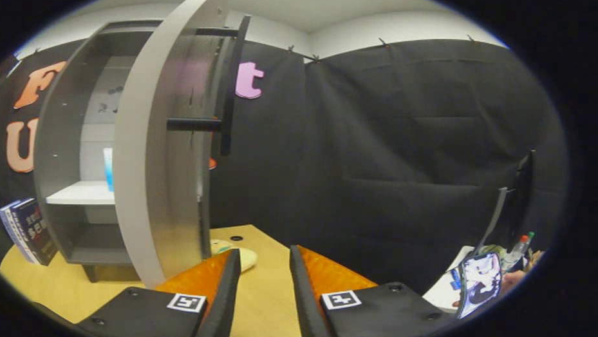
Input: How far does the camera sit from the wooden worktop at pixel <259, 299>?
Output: about 444 millimetres
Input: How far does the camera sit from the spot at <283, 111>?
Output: about 1293 millimetres
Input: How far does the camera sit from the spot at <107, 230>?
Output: about 503 millimetres
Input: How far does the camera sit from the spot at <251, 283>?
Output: about 517 millimetres
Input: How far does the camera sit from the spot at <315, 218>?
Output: about 1272 millimetres
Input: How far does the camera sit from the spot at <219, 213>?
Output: about 1056 millimetres
